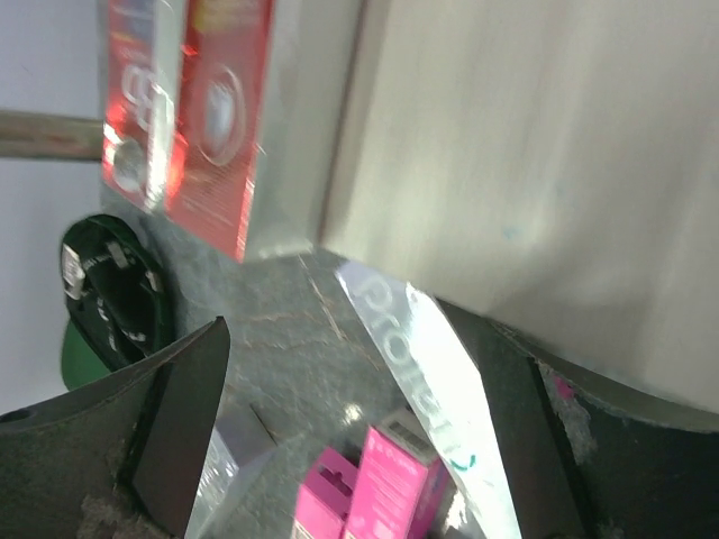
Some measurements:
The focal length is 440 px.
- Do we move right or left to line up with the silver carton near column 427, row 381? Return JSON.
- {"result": "right"}
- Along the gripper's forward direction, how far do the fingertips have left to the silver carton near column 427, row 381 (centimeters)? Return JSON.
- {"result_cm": 0.9}
